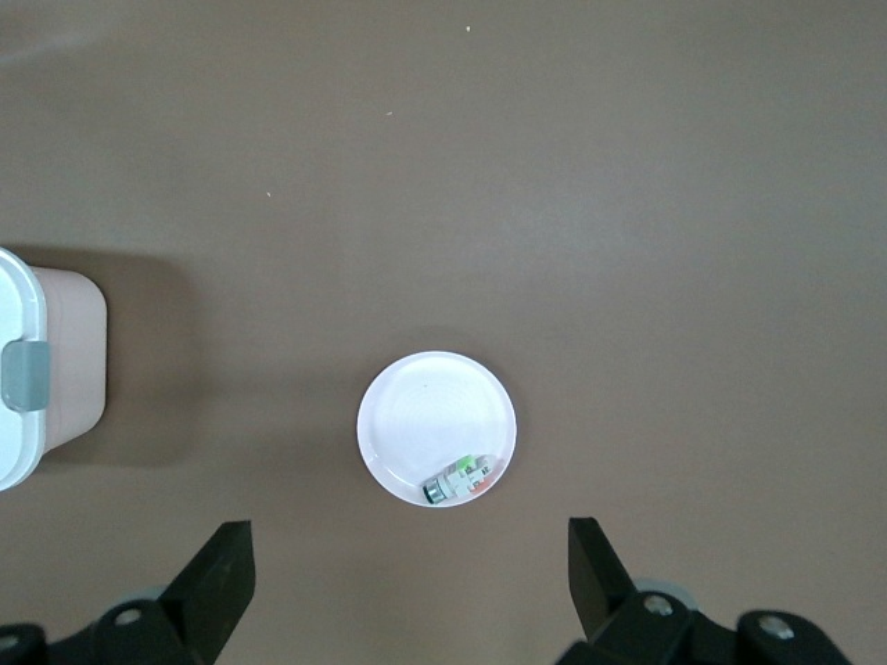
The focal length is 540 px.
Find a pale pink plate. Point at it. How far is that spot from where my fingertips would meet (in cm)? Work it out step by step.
Where the fingertips would meet: pixel (411, 529), depth ≈ 16.4 cm
Pale pink plate: pixel (416, 410), depth ≈ 63.4 cm
Forward = object depth − fingertip depth = 63.4 − 16.4 = 47.0 cm
Right of the fingertips ≈ -2.5 cm
Down from the fingertips ≈ 3.0 cm
Straight-line distance = √(forward² + right² + down²) = √(47.0² + (-2.5)² + 3.0²) = 47.2 cm
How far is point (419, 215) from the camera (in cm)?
61.9
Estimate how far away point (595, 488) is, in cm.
63.7
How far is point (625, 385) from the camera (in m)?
0.63
